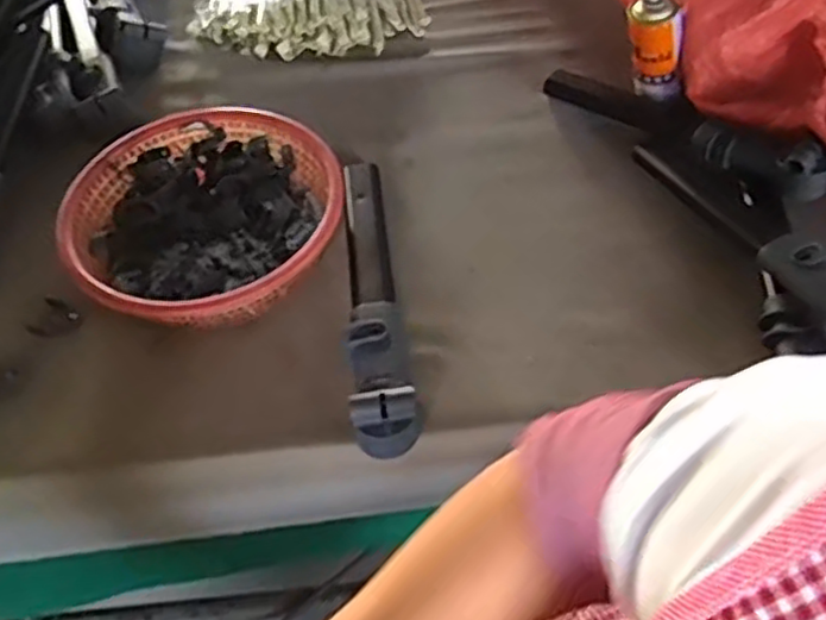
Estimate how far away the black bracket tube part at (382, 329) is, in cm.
86.7
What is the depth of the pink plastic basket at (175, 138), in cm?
90.8
